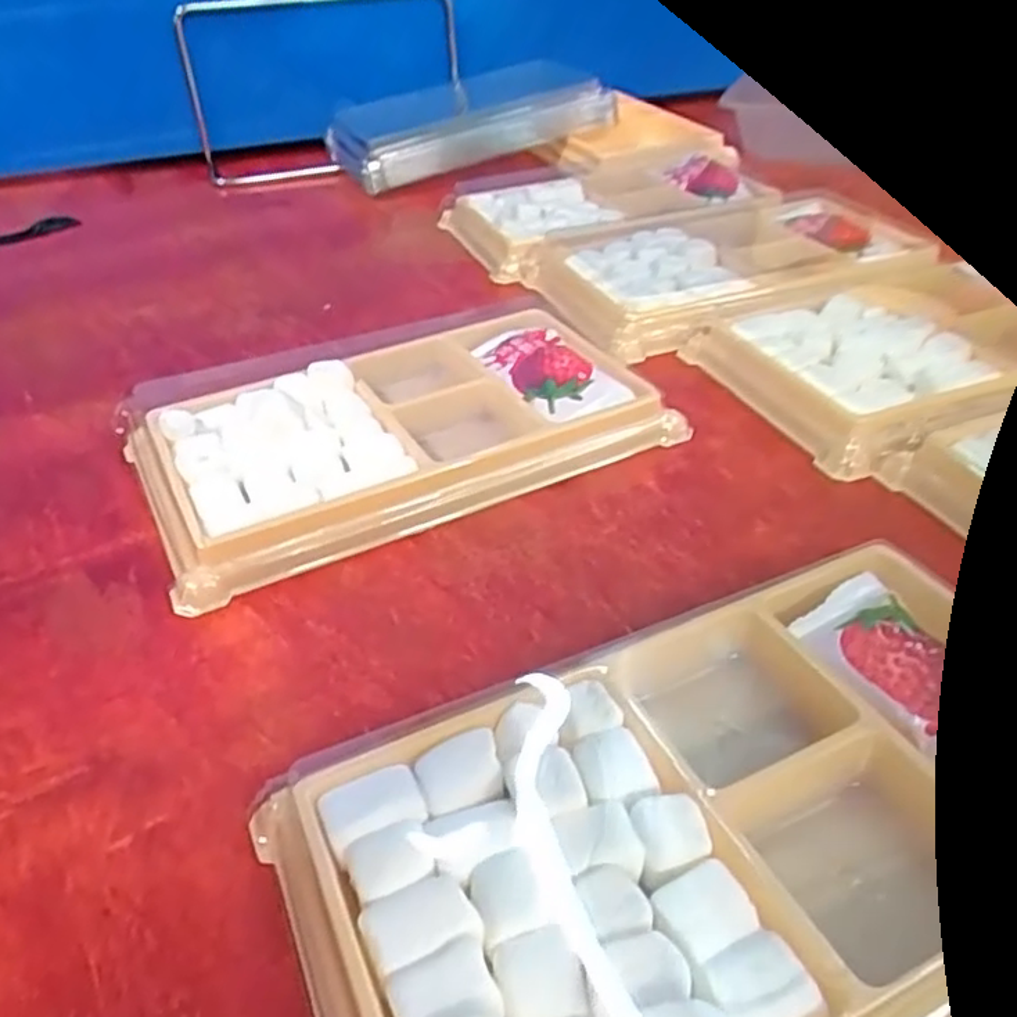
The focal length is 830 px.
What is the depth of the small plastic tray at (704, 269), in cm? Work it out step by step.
Edges: (553, 306), (924, 239)
Actual size ≈ 14.0 cm
Apparent size = √((924 − 553)² + (306 − 239)²) = 377 px
Depth = focal length × actual size ÷ apparent size = 830 × 14.0 ÷ 377 = 30.8 cm
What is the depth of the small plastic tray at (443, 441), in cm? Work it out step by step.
Edges: (172, 607), (689, 423)
Actual size ≈ 15.2 cm
Apparent size = √((689 − 172)² + (607 − 423)²) = 549 px
Depth = focal length × actual size ÷ apparent size = 830 × 15.2 ÷ 549 = 23.0 cm
